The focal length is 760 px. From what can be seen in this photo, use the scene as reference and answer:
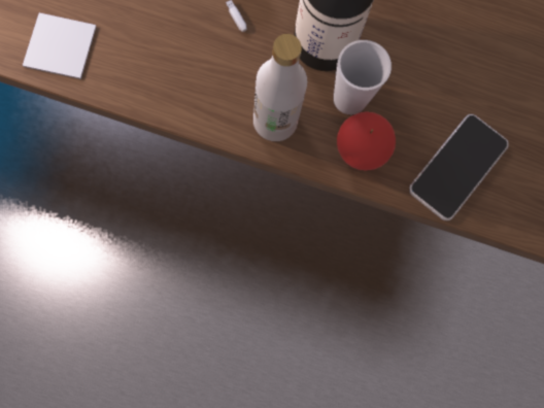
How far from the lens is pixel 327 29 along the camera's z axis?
91.7 cm

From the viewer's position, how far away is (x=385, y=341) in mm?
1654

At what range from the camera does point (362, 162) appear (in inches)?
37.71

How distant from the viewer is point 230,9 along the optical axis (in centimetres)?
104.1

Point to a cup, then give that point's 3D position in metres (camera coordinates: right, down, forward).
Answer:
(361, 72), at (0.118, -0.174, 0.997)

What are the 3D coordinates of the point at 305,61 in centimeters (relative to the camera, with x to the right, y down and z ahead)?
(4.6, -19.5, 103.0)

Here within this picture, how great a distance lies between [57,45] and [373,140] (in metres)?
0.446

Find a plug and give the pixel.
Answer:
(236, 15)

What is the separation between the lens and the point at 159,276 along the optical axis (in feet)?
5.451

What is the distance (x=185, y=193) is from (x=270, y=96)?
865 mm

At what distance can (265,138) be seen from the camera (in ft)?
3.317

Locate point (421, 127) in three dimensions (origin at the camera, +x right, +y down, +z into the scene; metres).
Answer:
(0.204, -0.105, 1.027)

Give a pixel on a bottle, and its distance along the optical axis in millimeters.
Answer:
(279, 91), 858 millimeters

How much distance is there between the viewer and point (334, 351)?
164.4 cm

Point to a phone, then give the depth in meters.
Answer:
(459,167), 1.008 meters

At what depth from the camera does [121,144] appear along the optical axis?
1.725 metres

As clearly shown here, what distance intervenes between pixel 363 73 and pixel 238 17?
7.56 inches

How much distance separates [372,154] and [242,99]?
0.198m
